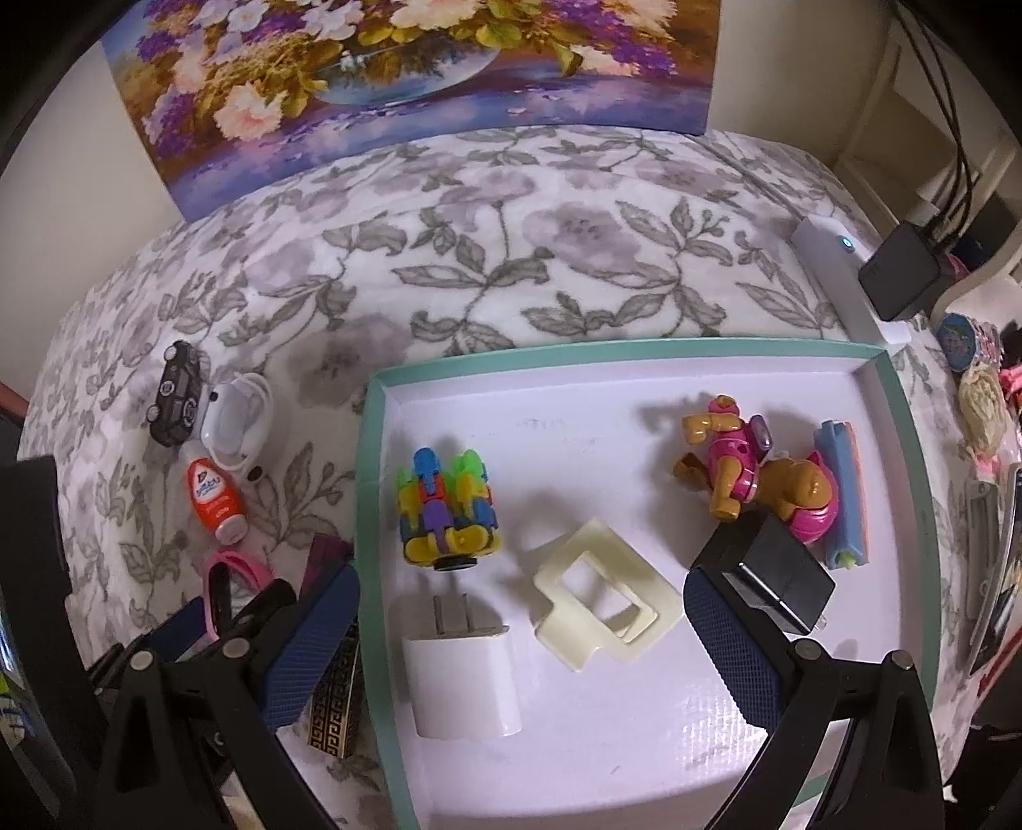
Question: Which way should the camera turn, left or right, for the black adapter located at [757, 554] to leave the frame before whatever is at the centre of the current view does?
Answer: Left.

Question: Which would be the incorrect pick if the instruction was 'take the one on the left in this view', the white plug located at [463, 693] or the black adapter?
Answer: The black adapter.

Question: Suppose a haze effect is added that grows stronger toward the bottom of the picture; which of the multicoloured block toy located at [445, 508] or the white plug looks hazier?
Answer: The white plug.

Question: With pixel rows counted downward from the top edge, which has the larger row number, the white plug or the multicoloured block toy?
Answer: The white plug.

